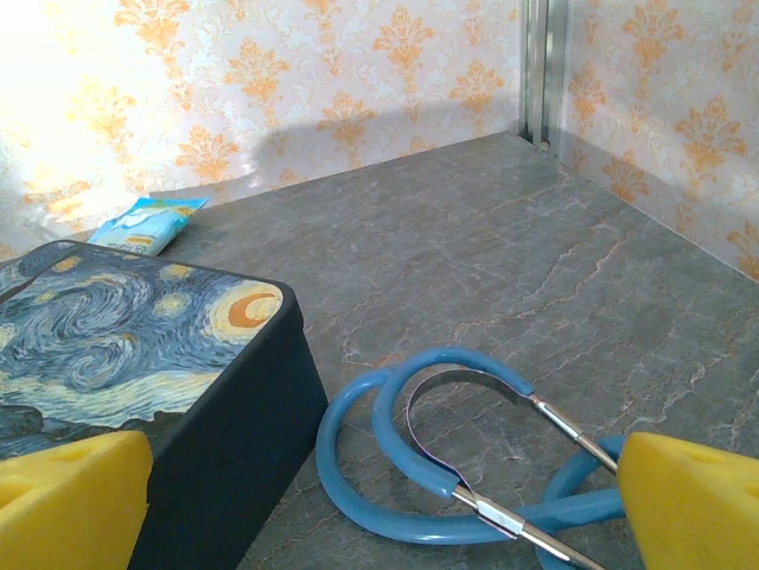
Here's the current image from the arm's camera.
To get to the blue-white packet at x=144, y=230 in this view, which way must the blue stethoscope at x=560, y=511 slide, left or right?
Left.

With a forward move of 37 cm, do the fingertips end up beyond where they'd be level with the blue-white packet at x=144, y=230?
Yes.

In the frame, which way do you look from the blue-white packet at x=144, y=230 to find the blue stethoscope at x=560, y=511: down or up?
Down.

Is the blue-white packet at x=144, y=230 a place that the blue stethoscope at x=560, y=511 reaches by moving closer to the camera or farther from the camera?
Farther.

